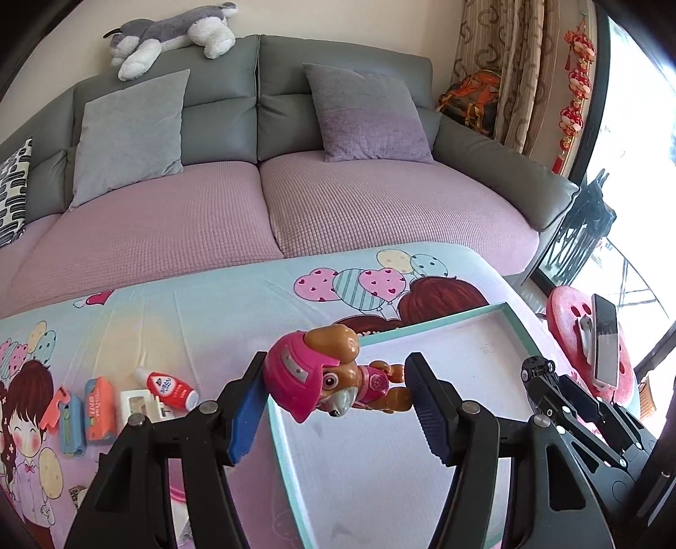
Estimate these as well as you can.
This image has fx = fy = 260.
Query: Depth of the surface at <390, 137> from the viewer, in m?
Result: Approx. 0.696m
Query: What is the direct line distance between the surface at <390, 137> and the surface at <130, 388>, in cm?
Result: Approx. 85.5cm
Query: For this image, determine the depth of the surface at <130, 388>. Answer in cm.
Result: Approx. 19.0cm
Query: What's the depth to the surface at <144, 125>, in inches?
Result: Approx. 18.2in
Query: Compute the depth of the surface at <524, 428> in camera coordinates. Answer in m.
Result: Approx. 0.062m
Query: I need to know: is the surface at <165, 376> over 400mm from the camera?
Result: No
